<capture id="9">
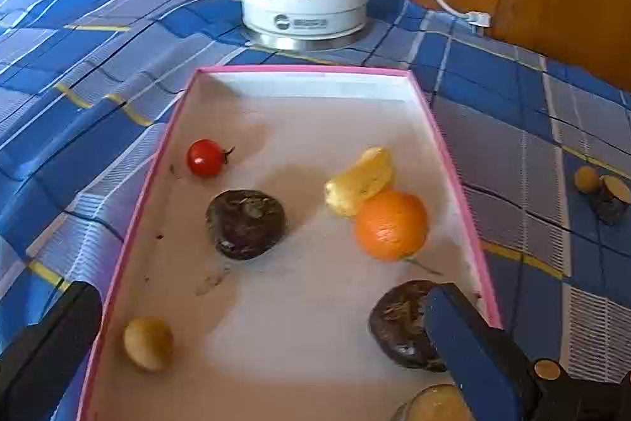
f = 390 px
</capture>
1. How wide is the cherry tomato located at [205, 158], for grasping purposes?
2.7 cm
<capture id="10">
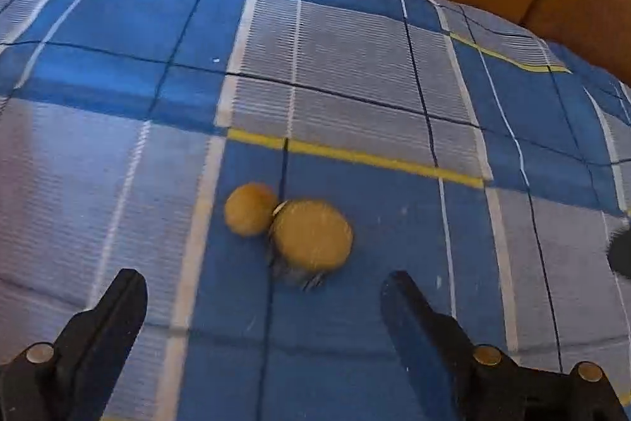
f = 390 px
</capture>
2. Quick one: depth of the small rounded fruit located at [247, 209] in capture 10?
16.8 cm
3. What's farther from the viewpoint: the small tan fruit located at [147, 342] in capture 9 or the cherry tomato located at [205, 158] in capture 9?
The cherry tomato
